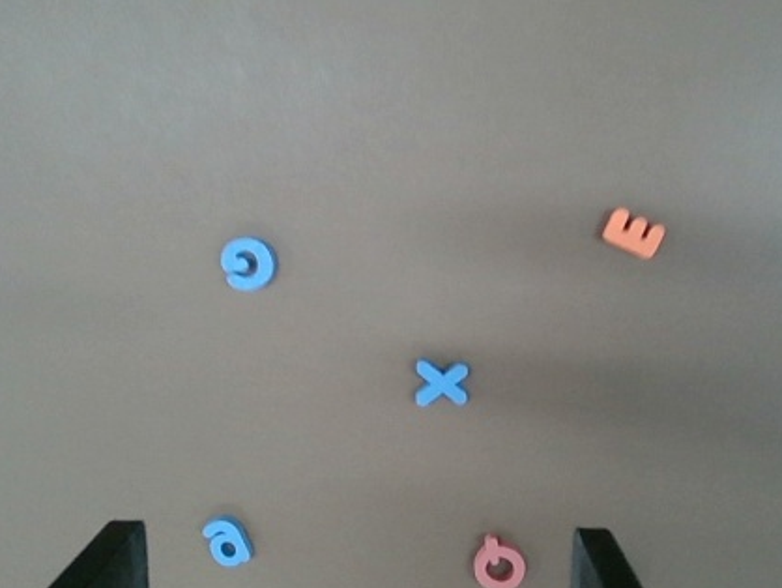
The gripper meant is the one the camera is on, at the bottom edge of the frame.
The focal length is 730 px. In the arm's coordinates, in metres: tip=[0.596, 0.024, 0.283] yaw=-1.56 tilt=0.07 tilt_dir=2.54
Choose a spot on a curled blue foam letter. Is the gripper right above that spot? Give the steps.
Curled blue foam letter: pixel (232, 547)
Going straight down, the gripper lands at: (409, 320)
Offset right in the picture ≈ -0.122 m
Offset up in the picture ≈ -0.155 m
Picture right, in the arm's axes = (cos(yaw), sin(yaw)) = (cos(-1.56), sin(-1.56)) = (0.011, -1.000)
Picture up, in the arm's axes = (-sin(yaw), cos(yaw)) = (1.000, 0.011)
Move = offset right × picture right + offset up × picture up = -0.122 × (0.011, -1.000) + (-0.155) × (1.000, 0.011) = (-0.156, 0.120) m
New position = tip + move = (0.596, 0.024) + (-0.156, 0.120) = (0.440, 0.144) m
Length of the move = √((-0.156)² + 0.120²) = 0.197 m
Lined up (within 0.02 m)? 0.197 ≥ 0.02, so no
